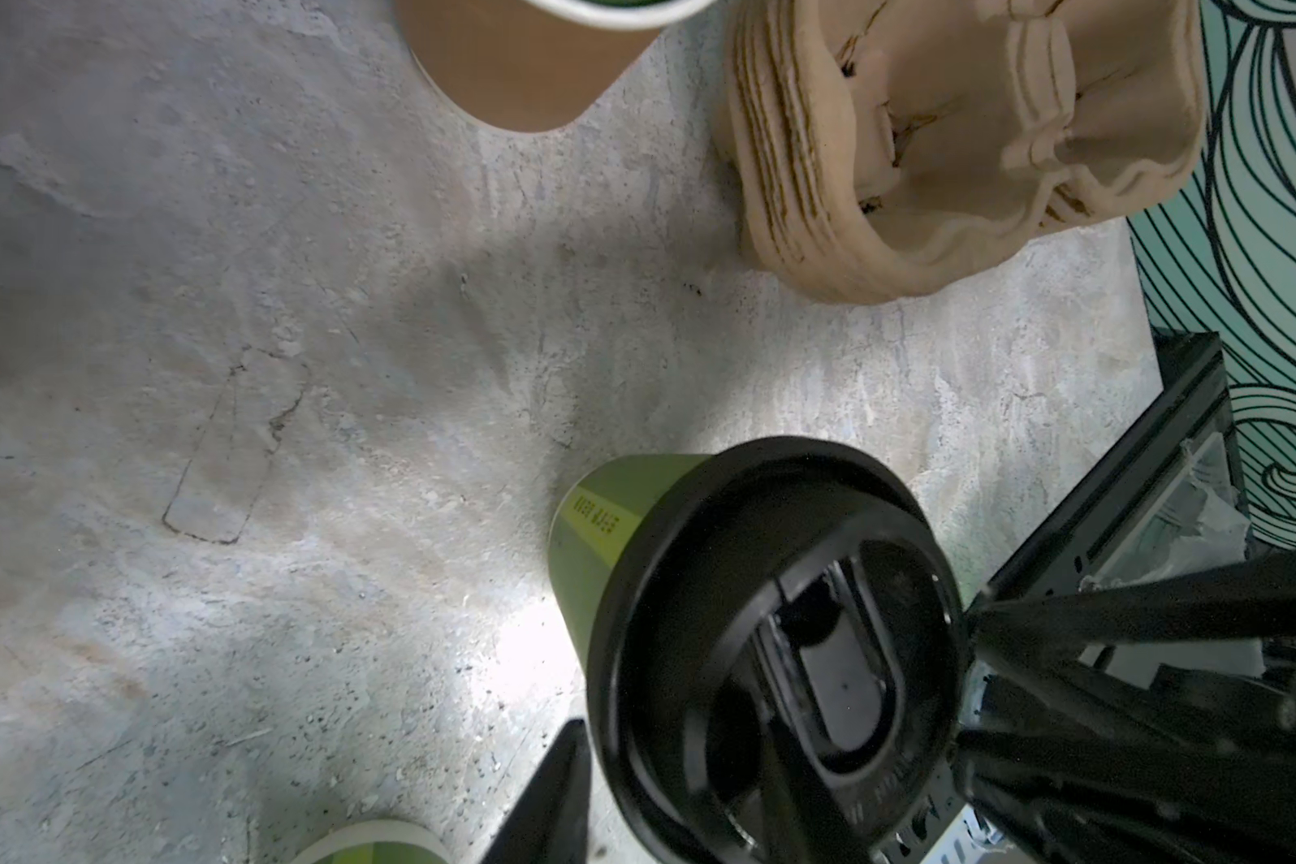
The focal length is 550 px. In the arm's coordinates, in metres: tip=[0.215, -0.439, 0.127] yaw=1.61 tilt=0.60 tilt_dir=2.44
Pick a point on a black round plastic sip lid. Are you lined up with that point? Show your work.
Black round plastic sip lid: at (779, 600)
Where the gripper would land, going straight down: (669, 750)
Error right in the picture ≈ 0.017 m
Error up in the picture ≈ 0.024 m
Picture right, in the arm's axes = (cos(yaw), sin(yaw)) = (cos(1.61), sin(1.61)) = (-0.039, 0.999)
Picture up, in the arm's axes = (-sin(yaw), cos(yaw)) = (-0.999, -0.039)
Move = error right × picture right + error up × picture up = 0.017 × (-0.039, 0.999) + 0.024 × (-0.999, -0.039) = (-0.025, 0.016) m
Target = tip + move = (0.215, -0.439) + (-0.025, 0.016) = (0.190, -0.423) m
Length of the move = √((-0.025)² + 0.016²) = 0.030 m
Lined up (within 0.02 m)? 0.030 ≥ 0.02, so no
